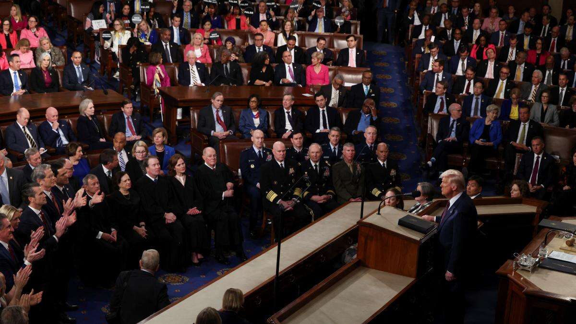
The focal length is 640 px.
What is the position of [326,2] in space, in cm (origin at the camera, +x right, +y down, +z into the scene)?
(76, -314, 1259)

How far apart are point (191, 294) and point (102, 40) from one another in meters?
7.33

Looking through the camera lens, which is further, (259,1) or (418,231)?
(259,1)

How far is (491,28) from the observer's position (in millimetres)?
12523

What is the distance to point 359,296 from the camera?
425cm

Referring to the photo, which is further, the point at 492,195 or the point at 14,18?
the point at 14,18

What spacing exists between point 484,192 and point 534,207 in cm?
222

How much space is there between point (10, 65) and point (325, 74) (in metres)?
4.49

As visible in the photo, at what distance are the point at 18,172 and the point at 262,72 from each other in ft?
14.9

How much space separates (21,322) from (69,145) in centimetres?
318

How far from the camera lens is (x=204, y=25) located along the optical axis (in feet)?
35.9

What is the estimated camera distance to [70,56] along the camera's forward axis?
11.6 meters

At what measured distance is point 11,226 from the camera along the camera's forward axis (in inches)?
189

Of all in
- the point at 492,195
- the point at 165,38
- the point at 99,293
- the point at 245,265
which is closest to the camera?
the point at 245,265

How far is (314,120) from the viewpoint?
8438 millimetres

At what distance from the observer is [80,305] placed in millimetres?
5422

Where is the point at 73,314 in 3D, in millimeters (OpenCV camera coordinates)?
(-1769, 1256, 5281)

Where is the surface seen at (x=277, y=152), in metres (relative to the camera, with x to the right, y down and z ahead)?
(-0.11, -0.10, 6.77)

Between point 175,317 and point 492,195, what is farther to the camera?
point 492,195

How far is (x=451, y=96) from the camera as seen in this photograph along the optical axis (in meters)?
9.18

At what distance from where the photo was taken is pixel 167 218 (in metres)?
6.18

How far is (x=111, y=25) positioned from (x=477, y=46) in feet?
21.2

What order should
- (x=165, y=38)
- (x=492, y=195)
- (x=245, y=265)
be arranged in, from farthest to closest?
(x=165, y=38), (x=492, y=195), (x=245, y=265)
